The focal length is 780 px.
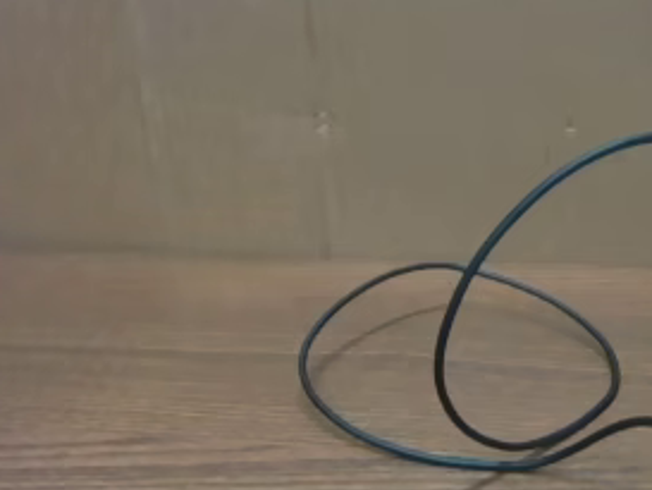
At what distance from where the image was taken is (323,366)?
500mm

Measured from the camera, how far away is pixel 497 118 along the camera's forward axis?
57.9 cm

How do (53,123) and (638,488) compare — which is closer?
(638,488)

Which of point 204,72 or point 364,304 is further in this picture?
point 204,72

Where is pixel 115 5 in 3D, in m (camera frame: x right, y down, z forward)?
(-0.156, -0.181, 0.630)

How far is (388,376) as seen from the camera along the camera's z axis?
483 mm

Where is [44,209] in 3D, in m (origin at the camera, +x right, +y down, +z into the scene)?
(-0.242, -0.030, 0.722)

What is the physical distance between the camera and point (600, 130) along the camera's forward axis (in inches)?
22.10

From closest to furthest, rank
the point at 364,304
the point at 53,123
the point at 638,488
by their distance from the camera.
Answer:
the point at 638,488 < the point at 364,304 < the point at 53,123

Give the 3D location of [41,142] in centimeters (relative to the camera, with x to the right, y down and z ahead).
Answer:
(-23.4, -8.5, 69.6)

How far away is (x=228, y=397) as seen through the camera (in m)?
0.478

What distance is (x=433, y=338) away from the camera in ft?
1.702

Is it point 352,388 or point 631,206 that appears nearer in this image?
point 352,388

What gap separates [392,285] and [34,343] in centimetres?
25.8

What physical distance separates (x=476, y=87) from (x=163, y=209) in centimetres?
28.7

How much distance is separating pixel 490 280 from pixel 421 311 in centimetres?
7.2

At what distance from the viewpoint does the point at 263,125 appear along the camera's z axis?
2.082ft

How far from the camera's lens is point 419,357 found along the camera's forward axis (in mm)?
501

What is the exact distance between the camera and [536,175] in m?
0.588

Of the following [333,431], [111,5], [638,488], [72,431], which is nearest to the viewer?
[638,488]

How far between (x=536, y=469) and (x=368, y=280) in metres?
0.246

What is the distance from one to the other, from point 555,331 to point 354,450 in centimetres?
17.8

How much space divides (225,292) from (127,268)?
10.5 cm
